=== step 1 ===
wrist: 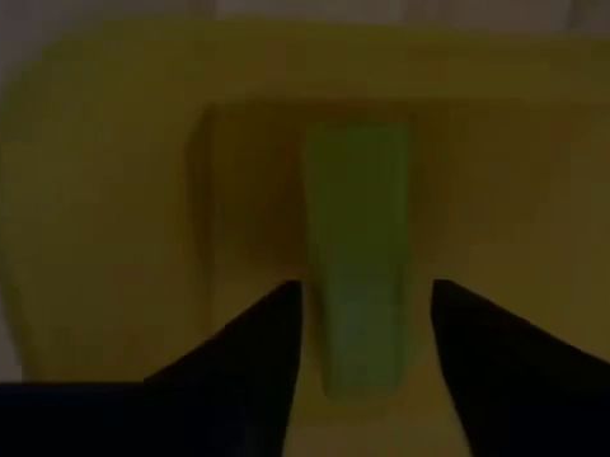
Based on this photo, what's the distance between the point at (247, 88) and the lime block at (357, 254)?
2.1 inches
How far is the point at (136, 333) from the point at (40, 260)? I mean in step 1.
1.3 inches
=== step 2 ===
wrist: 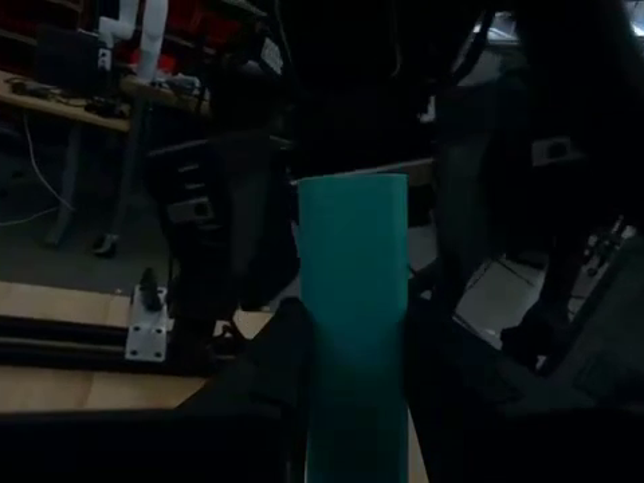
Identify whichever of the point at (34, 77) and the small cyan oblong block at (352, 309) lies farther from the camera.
The point at (34, 77)
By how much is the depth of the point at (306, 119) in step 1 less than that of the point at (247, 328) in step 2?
24.2 inches
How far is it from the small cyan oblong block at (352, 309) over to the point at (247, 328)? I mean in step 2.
25.9 inches
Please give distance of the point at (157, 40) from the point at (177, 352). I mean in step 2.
81.6 inches
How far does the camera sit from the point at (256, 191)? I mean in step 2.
5.8 inches
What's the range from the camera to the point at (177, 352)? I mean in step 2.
22.8 inches
